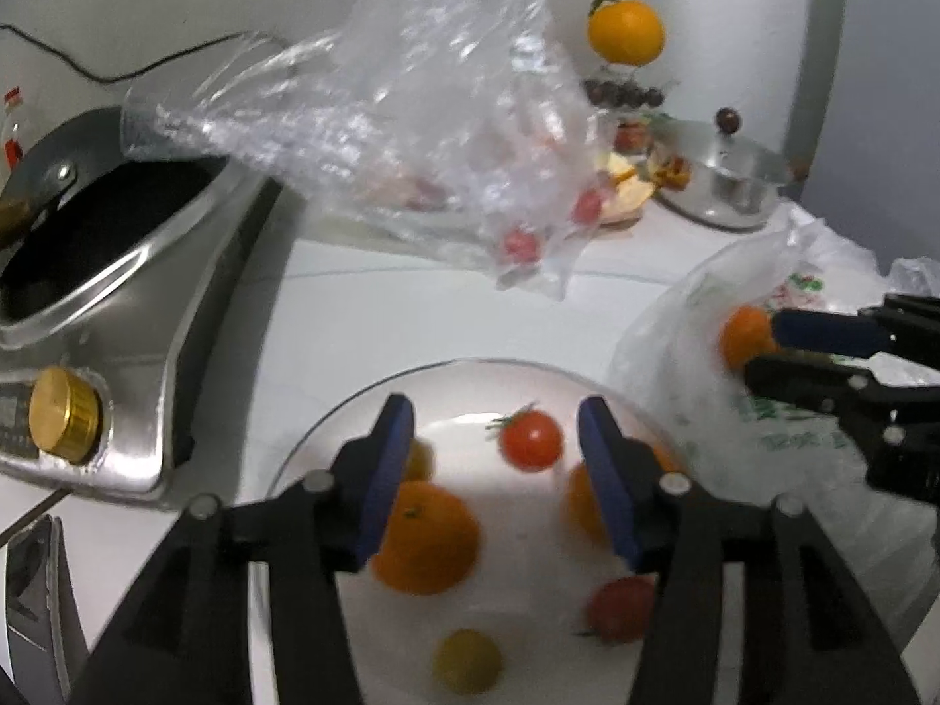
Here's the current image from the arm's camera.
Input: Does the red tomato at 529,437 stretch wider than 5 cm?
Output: Nope
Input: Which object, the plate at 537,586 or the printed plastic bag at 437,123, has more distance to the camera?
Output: The printed plastic bag
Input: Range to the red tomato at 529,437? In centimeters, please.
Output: About 16.2 cm
